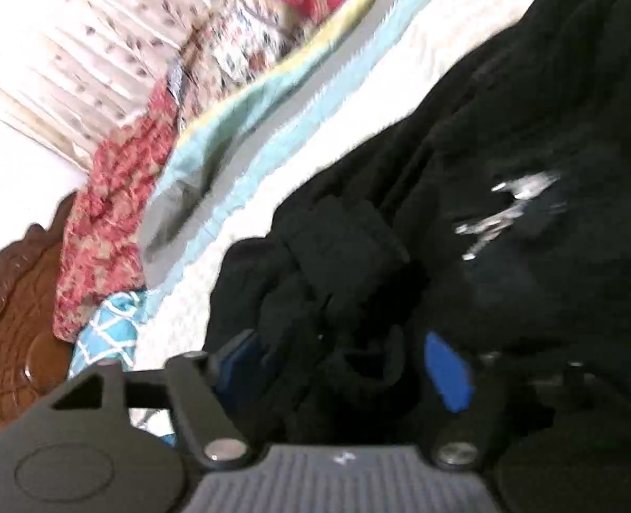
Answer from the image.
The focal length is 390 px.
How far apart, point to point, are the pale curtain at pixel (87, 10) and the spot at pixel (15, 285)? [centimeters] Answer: Best guess: 104.8 centimeters.
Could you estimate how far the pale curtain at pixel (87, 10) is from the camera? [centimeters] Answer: Its depth is about 111.4 centimeters.
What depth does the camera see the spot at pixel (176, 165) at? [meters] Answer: Maybe 0.929 meters.
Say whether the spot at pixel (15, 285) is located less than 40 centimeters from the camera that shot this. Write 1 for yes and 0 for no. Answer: 0
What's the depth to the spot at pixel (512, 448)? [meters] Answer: It's about 0.053 meters away.
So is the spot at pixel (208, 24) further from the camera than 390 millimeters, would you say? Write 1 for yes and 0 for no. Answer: 1
